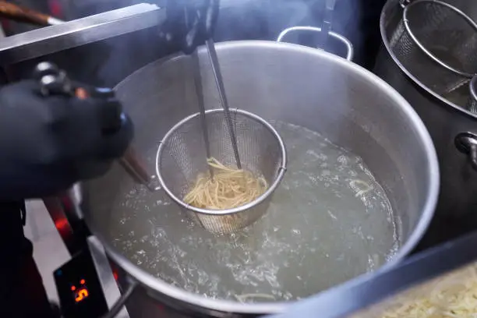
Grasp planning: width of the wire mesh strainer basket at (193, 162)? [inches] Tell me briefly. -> The real width of the wire mesh strainer basket at (193, 162) is roughly 6.5 in.
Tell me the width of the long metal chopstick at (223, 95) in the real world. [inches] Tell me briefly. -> The long metal chopstick at (223, 95) is approximately 0.2 in in width.
